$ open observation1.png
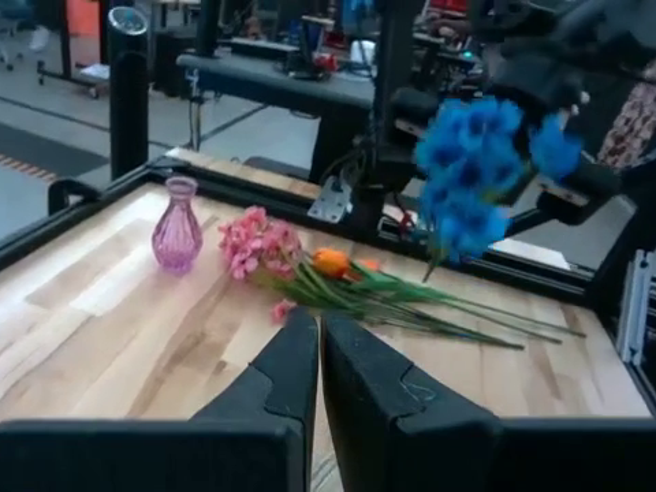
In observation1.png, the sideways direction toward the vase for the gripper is left.
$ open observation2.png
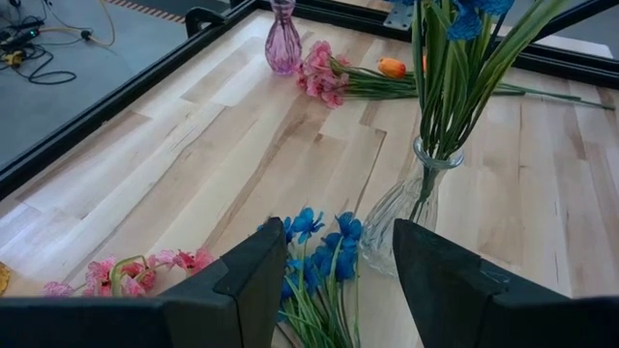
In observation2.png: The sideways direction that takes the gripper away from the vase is left.
